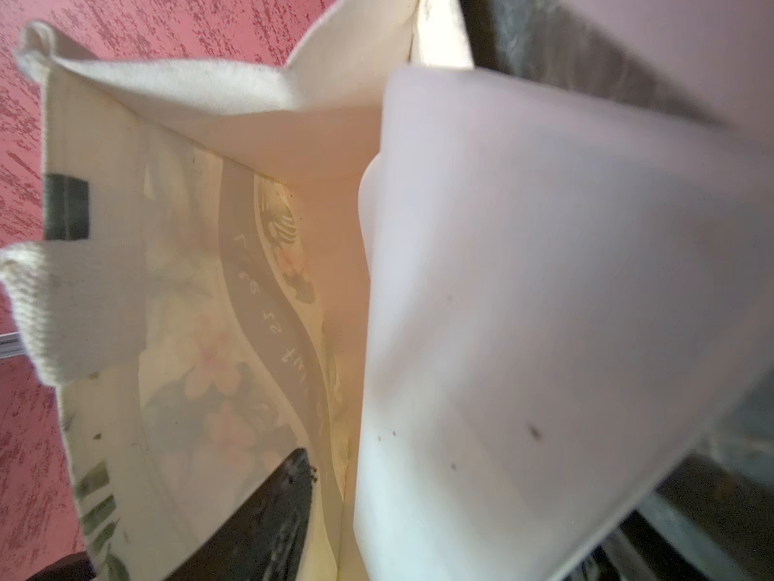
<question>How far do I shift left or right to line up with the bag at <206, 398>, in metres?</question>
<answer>0.112 metres to the left</answer>
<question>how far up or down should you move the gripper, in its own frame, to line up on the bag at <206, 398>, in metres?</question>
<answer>0.032 metres down</answer>
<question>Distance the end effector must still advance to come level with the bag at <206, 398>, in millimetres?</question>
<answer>58 millimetres</answer>
